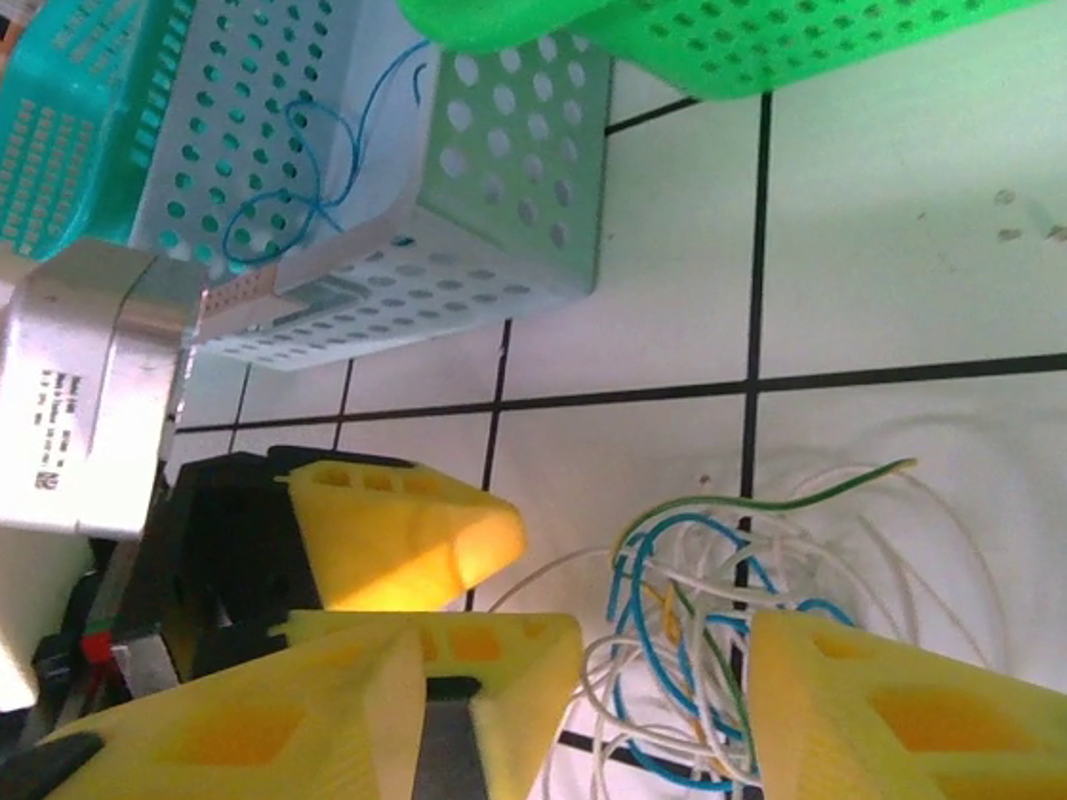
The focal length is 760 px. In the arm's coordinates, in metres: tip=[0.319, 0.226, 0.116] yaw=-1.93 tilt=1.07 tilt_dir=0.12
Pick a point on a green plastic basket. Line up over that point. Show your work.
Green plastic basket: pixel (728, 2)
Where the gripper would land: (884, 678)
Gap right in the picture ≈ 0.014 m (as if seen from straight overhead; perspective puts the point's pixel left of the landing spot)
Gap up in the picture ≈ 0.142 m
Picture right, in the arm's axes = (cos(yaw), sin(yaw)) = (cos(-1.93), sin(-1.93)) = (-0.352, -0.936)
Picture up, in the arm's axes = (-sin(yaw), cos(yaw)) = (0.936, -0.352)
Move = gap right * picture right + gap up * picture up = 0.014 * (-0.352, -0.936) + 0.142 * (0.936, -0.352) = (0.128, -0.063) m
New position = tip + move = (0.319, 0.226) + (0.128, -0.063) = (0.447, 0.163) m
Distance to move = sqrt(0.128^2 + (-0.063)^2) = 0.143 m
Lined up to begin with (within 0.02 m)? 0.143 >= 0.02, so no
